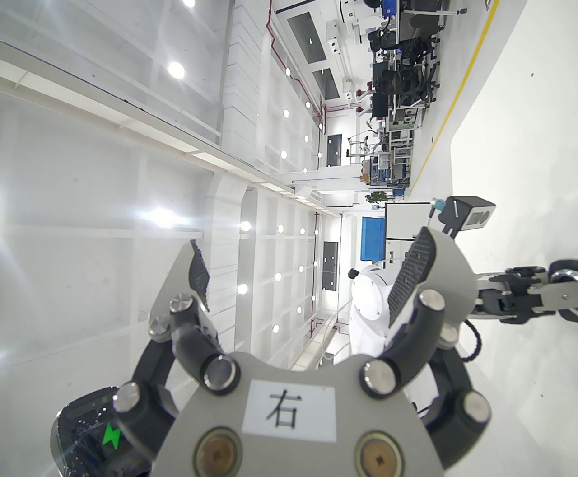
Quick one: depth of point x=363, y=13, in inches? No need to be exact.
It's roughly 185 inches from the lens.
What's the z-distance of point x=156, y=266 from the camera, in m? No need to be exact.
Around 3.18 metres.
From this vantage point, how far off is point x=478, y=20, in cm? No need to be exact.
I'd estimate 191 centimetres.
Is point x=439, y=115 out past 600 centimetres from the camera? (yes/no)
no
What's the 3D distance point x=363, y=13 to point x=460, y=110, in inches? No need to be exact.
Looks like 159 inches.
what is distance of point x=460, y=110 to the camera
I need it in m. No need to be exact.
Around 2.62 metres.
